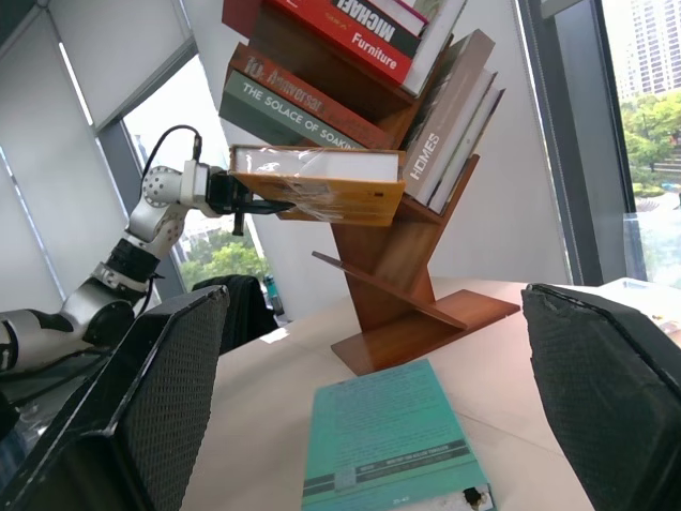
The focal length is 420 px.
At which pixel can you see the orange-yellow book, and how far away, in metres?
(330, 178), 0.385 metres

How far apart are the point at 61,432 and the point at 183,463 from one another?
2.4 cm

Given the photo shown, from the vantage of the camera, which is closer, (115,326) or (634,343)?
(634,343)

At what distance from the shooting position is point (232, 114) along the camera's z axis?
53.1 cm

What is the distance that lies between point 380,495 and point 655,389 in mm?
312

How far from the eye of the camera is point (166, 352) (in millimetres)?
69

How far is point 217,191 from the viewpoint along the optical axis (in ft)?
1.772

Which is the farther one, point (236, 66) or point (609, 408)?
point (236, 66)

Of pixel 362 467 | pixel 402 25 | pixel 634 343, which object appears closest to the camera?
pixel 634 343

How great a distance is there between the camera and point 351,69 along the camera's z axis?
1.707 feet

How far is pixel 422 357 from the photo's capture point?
58.1 cm

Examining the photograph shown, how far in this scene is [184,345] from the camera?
0.076m

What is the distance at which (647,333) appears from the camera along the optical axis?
2.74 inches

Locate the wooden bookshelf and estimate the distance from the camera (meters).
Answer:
(398, 285), 0.601 meters

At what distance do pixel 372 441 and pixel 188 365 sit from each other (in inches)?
14.01

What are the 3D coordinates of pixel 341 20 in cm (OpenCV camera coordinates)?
(0.0, -26.8, 47.7)

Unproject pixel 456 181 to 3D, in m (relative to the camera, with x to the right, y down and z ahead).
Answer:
(0.158, -0.101, 0.577)

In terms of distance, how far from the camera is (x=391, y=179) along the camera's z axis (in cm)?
37.8

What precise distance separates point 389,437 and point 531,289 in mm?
333
